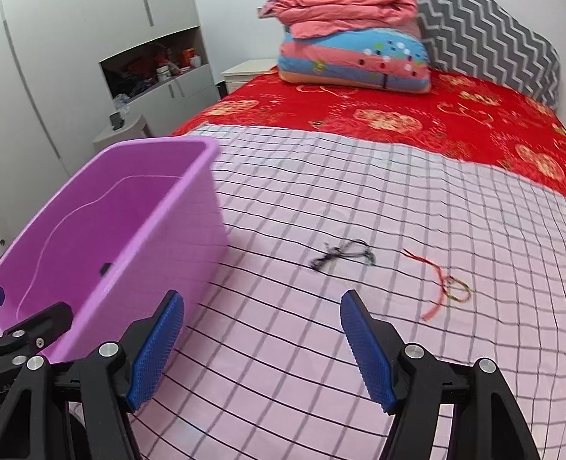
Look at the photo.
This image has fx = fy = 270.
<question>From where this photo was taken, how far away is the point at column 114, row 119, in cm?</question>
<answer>about 117.5 cm</answer>
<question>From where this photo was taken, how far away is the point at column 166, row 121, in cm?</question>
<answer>about 185.1 cm</answer>
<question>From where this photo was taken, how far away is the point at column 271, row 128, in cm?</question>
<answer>about 75.7 cm</answer>
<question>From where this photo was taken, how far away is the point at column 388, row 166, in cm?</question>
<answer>about 57.7 cm</answer>
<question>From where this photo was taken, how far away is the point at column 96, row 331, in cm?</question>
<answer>about 18.1 cm</answer>
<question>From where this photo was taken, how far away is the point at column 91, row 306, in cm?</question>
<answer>about 17.0 cm</answer>
